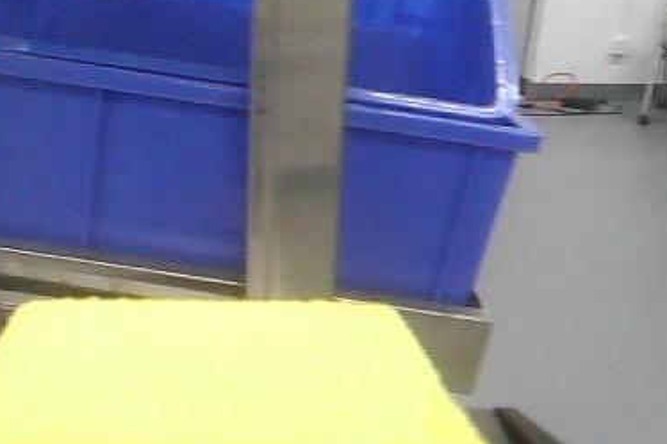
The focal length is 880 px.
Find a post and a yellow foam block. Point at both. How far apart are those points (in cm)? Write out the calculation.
Post: at (302, 65), depth ≈ 57.7 cm
Yellow foam block: at (209, 384), depth ≈ 8.3 cm
Gap across the image ≈ 13.8 cm
Depth gap = 57.7 − 8.3 = 49.4 cm
Straight-line distance = √(gap across the image² + depth gap²) = √(13.8² + 49.4²) = 51.3 cm
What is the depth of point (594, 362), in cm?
226.8
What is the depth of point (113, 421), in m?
0.076
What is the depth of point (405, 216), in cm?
68.1
